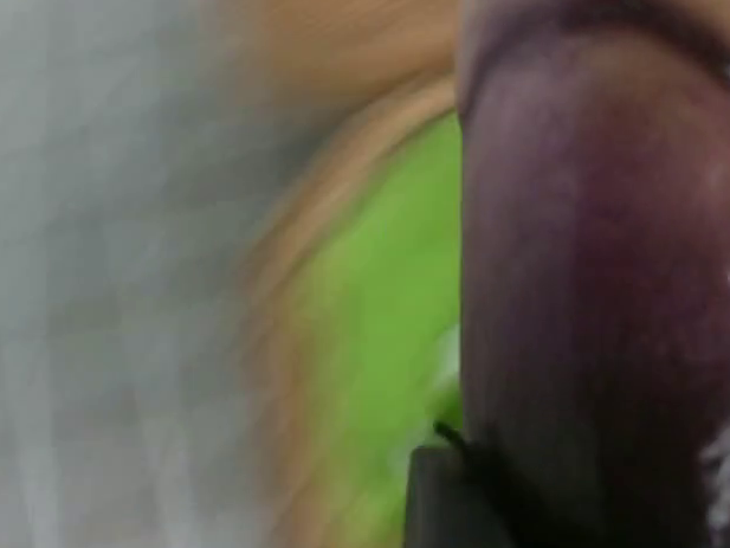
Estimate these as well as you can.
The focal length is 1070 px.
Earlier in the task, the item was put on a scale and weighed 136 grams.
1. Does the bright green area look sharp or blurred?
Blurred
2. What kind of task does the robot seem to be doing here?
Picking up or placing an object
3. 5 cm — is the eggplant @ 626,296 closer than that to the camera?
No.
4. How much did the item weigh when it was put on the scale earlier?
It weighed 136 grams.
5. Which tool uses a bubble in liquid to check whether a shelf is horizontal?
A spirit level
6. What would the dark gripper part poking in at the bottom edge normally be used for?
Grasping and holding things
